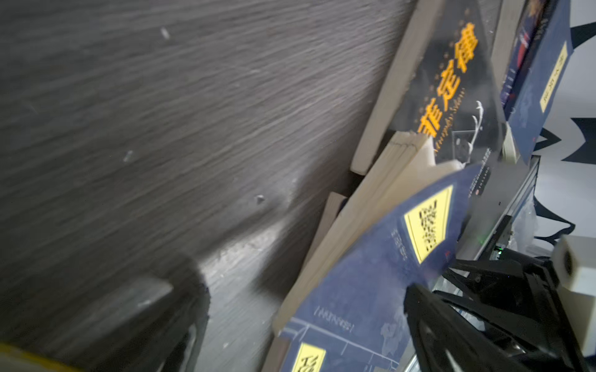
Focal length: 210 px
**Question:** Drag the yellow label near (427, 217) horizontally toward the nearest side edge of the frame. Which of its sides is at the front, left or right?
[a] left
[b] right
**Answer:** [b]

**Question:** Which of the yellow label near (427, 217) or the navy book near (346, 329) has the larger y coordinate if y increases downward in the image?
[a] the yellow label
[b] the navy book
**Answer:** [b]

**Question:** Measuring the gap starting at the yellow label near (427, 217) and ending at the gripper, which direction would the ruler point, from the camera's view, left or right?
[a] right
[b] left
**Answer:** [b]

